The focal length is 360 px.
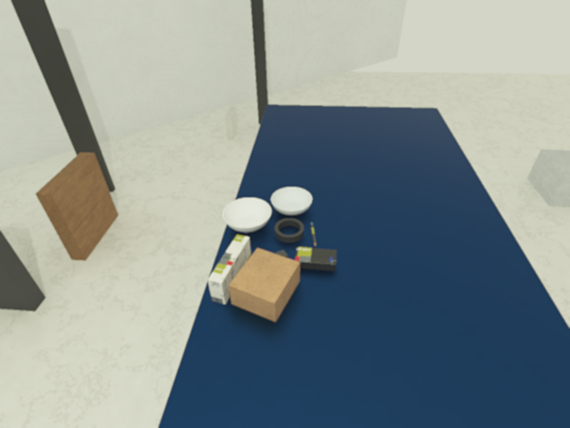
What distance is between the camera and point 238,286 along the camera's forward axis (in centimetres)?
94.1

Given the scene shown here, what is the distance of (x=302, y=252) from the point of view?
3.620 feet

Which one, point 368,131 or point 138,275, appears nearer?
point 368,131

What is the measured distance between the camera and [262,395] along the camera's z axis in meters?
0.799

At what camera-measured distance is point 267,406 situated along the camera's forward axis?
781 mm

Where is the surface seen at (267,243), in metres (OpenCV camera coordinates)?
(-0.057, 0.098, 1.181)

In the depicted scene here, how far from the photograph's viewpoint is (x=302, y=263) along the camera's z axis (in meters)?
1.080

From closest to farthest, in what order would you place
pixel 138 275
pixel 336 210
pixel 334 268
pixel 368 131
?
1. pixel 334 268
2. pixel 336 210
3. pixel 368 131
4. pixel 138 275

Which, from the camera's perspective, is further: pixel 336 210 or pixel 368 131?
pixel 368 131

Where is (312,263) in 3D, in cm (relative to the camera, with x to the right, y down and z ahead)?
(8.1, 14.8, 107.4)

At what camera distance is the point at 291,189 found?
1.359m

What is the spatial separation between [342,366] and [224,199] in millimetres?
2061

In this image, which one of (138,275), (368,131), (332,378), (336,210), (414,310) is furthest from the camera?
(138,275)

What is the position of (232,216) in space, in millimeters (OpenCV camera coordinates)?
(-184, 8, 1270)

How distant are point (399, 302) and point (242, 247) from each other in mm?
464

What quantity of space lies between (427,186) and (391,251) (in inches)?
16.77

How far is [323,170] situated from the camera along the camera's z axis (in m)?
1.528

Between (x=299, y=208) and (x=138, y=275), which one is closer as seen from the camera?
(x=299, y=208)

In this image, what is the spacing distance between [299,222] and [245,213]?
8.12 inches

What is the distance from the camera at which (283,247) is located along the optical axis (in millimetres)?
1167

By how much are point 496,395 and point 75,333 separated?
189.6cm

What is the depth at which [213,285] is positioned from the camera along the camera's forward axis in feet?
3.141

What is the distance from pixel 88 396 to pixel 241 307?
3.729ft
